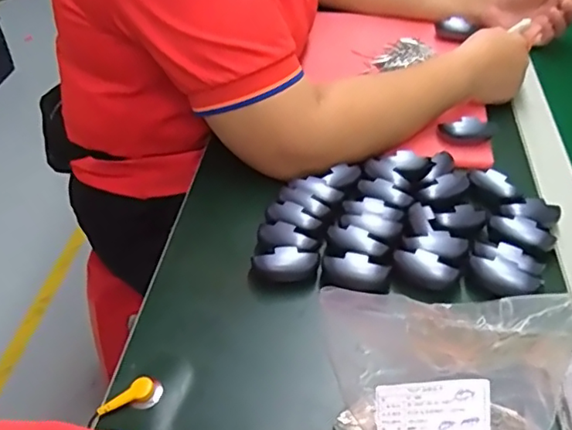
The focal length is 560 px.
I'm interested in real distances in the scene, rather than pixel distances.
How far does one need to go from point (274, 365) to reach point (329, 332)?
0.338 ft

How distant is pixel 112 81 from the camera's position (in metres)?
0.612

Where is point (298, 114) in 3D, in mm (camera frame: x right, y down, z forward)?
(12, -93, 517)

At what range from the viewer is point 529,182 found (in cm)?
56.6

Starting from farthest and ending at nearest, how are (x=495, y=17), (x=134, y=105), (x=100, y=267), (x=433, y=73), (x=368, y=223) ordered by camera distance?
(x=100, y=267), (x=495, y=17), (x=134, y=105), (x=433, y=73), (x=368, y=223)

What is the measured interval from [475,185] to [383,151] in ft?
0.321

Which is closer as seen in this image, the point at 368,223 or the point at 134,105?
the point at 368,223

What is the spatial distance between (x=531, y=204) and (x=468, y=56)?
17.8 cm

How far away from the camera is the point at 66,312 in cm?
152.8

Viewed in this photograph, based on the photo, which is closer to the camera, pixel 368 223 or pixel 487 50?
pixel 368 223

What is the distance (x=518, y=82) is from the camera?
2.086 feet

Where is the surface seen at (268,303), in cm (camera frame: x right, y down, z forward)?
(-1.4, 7.3, 46.0)

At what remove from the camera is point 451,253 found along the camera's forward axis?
47.1 cm

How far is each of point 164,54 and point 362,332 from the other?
320 millimetres

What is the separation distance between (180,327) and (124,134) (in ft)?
0.979

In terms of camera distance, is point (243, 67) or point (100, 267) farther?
point (100, 267)

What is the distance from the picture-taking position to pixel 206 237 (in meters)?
0.512

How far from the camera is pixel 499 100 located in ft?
2.128

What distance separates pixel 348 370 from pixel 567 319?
0.130 metres

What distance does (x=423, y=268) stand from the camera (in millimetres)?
464

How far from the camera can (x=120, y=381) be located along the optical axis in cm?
40.7

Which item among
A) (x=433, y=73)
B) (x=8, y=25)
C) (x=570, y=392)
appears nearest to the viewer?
(x=570, y=392)

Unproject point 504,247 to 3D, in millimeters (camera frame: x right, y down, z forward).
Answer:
(178, 27, 456)
